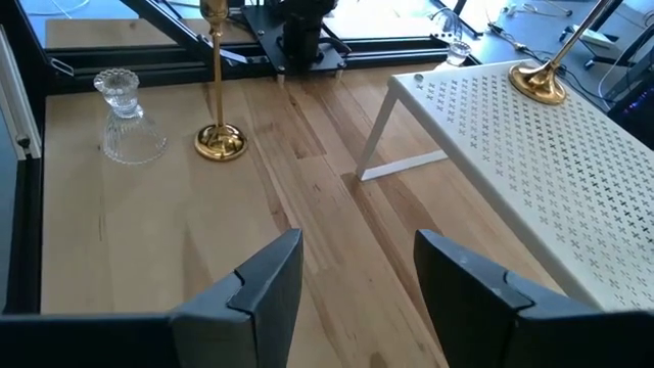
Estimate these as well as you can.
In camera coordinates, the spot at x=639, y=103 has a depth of 2.336 meters.
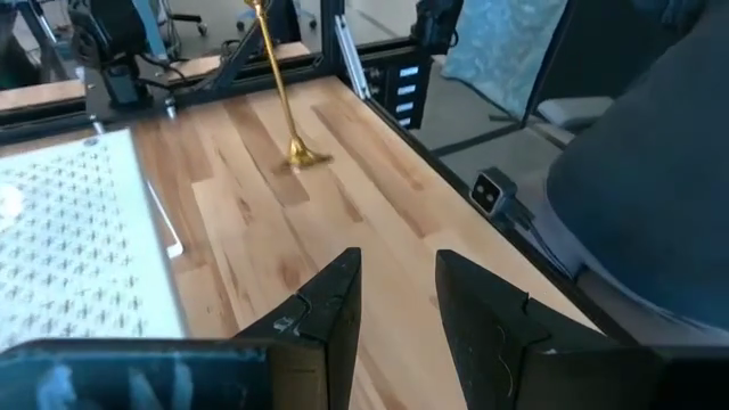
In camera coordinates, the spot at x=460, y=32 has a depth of 2.526 meters.
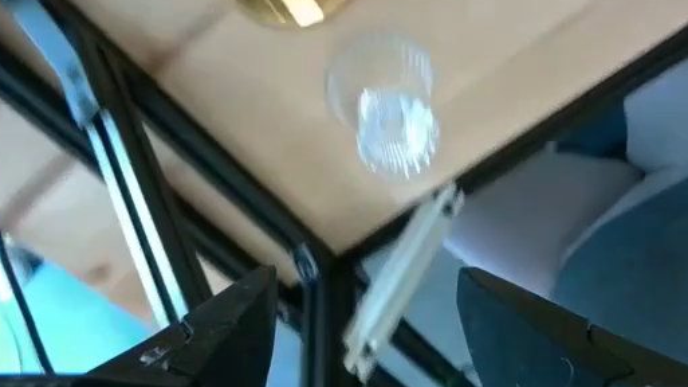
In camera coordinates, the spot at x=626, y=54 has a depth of 0.289 meters.
